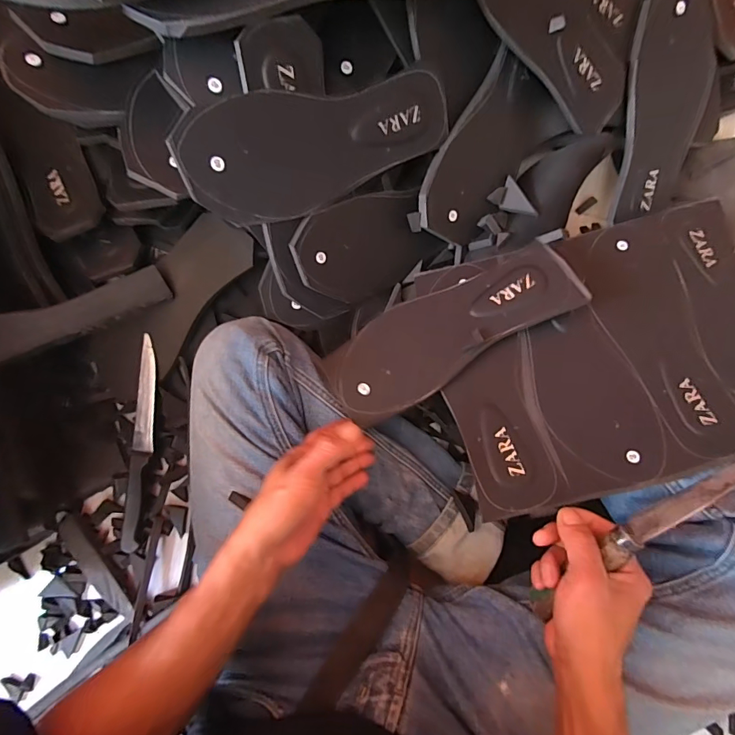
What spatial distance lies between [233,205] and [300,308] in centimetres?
13.0

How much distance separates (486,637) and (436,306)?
0.314 meters

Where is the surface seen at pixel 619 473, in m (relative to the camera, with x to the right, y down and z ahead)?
(0.225, 0.095, 0.371)

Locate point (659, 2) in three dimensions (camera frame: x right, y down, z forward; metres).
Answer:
(0.306, -0.383, 0.436)

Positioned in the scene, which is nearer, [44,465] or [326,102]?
[326,102]

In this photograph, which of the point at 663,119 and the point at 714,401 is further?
the point at 663,119

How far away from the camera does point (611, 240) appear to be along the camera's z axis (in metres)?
0.452

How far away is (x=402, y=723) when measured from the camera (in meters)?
0.330

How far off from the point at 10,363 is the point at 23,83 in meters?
0.260

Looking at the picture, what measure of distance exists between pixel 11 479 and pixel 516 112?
654 mm

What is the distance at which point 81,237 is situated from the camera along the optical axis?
481mm

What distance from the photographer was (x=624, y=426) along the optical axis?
1.273ft

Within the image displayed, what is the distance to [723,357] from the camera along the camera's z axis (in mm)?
399

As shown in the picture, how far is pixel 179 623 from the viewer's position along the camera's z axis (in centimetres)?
29.1

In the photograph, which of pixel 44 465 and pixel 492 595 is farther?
pixel 44 465

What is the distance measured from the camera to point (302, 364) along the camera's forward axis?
433 millimetres

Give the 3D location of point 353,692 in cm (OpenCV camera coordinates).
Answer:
(-1.1, 26.4, 33.8)

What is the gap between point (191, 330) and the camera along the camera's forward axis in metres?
0.491

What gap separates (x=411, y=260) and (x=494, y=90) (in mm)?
187

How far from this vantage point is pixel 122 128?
1.225ft

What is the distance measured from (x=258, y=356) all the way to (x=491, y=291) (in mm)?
242

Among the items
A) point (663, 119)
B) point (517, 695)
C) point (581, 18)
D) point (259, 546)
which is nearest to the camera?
point (259, 546)

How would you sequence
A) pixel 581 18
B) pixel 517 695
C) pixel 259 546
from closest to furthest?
pixel 259 546
pixel 517 695
pixel 581 18
